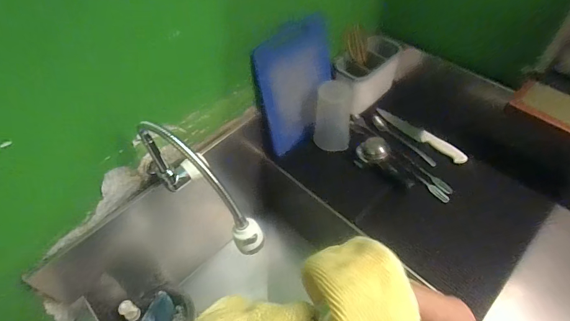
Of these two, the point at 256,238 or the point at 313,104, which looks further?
the point at 313,104

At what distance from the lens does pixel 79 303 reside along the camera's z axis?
2.327 ft

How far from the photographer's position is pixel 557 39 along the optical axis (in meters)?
0.79

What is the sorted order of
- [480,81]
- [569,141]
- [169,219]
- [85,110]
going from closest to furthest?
1. [85,110]
2. [569,141]
3. [480,81]
4. [169,219]

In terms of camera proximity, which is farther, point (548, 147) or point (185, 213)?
point (185, 213)

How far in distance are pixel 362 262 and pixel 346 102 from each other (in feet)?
2.23

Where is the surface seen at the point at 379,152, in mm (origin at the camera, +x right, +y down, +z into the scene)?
(225, -20, 840)

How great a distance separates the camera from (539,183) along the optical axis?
0.80 meters

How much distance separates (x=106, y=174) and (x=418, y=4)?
859 mm

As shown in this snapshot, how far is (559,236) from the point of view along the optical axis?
788 millimetres

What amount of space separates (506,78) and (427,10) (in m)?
0.27

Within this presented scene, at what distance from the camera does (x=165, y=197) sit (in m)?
1.14

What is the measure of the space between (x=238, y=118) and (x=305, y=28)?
9.80 inches

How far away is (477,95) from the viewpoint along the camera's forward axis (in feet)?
2.84

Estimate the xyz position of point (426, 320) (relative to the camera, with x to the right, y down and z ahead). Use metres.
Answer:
(0.088, 0.099, 0.221)

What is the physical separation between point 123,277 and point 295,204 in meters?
0.55

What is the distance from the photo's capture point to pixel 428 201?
2.716 feet

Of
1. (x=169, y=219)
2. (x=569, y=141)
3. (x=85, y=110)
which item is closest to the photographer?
(x=85, y=110)

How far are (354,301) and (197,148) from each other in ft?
2.00

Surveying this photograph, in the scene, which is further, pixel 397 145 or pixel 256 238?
pixel 397 145

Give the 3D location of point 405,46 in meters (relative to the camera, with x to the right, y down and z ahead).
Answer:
(0.330, -0.311, 0.962)

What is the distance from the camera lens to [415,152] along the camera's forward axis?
0.90 metres

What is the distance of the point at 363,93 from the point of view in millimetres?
973
